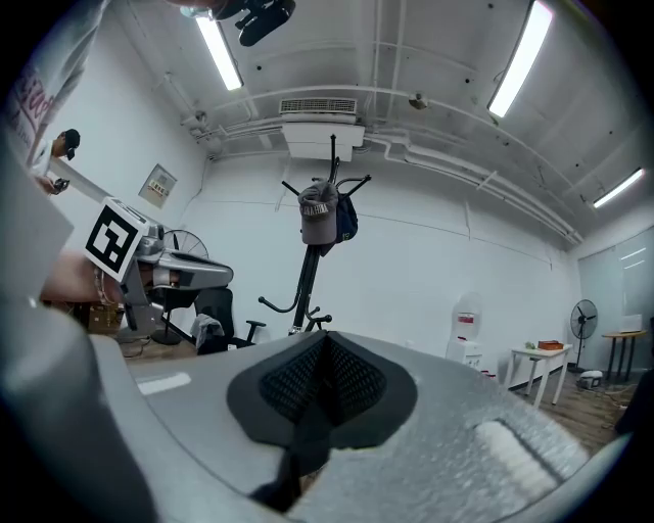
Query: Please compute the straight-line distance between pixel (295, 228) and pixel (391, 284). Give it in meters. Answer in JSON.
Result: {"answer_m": 1.24}
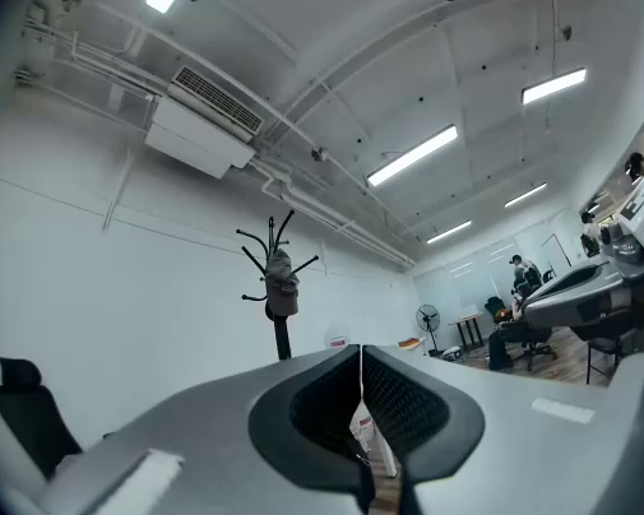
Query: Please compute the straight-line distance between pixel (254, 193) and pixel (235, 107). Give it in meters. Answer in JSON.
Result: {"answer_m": 1.12}
